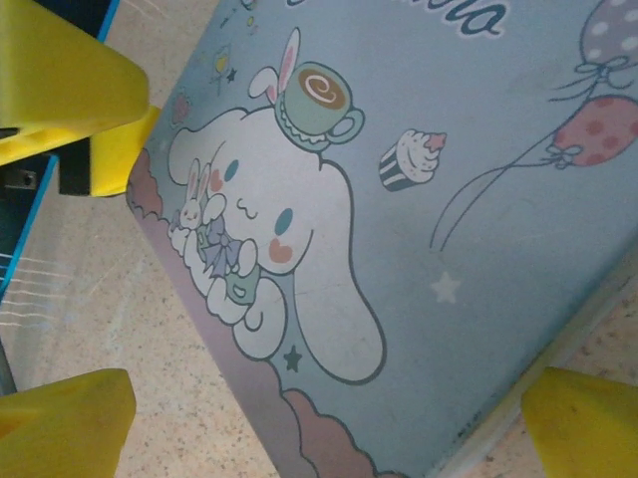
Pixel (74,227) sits 424 mm from the camera.
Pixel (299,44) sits 120 mm from the camera.
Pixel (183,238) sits 137 mm from the camera.
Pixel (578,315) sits 65 mm from the camera.
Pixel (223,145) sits 134 mm from the camera.
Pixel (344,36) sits 108 mm from the camera.
